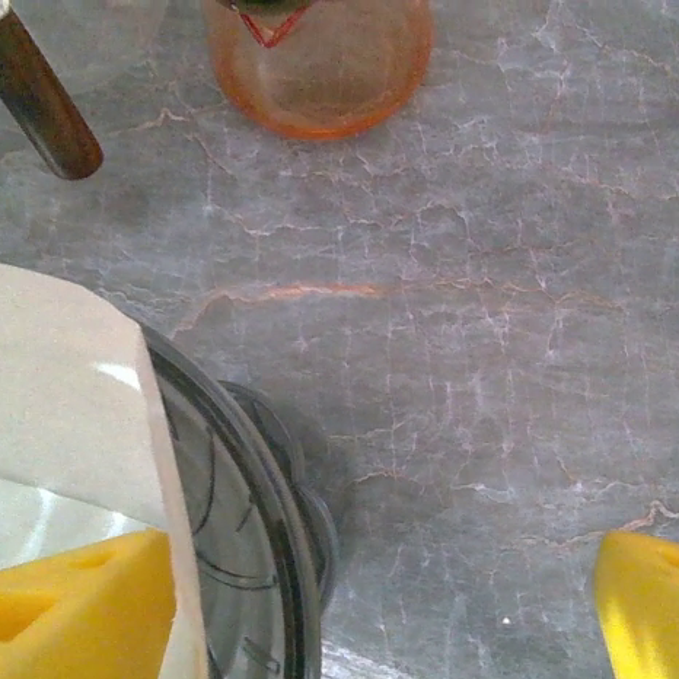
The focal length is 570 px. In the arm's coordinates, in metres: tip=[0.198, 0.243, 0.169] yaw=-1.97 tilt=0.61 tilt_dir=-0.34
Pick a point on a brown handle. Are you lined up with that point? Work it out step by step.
Brown handle: at (2, 47)
Going straight down, the gripper lands at: (402, 482)
Offset right in the image ≈ -0.132 m
Offset up in the image ≈ 0.149 m
Image right, in the arm's axes = (cos(yaw), sin(yaw)) = (cos(-1.97), sin(-1.97)) = (-0.389, -0.921)
Image up, in the arm's axes = (-sin(yaw), cos(yaw)) = (0.921, -0.389)
Move = offset right · image right + offset up · image up = -0.132 · (-0.389, -0.921) + 0.149 · (0.921, -0.389) = (0.189, 0.064) m
Target = tip + move = (0.198, 0.243) + (0.189, 0.064) = (0.387, 0.307) m
Distance to move = √(0.189² + 0.064²) = 0.200 m
Lined up (within 0.02 m)? 0.200 ≥ 0.02, so no
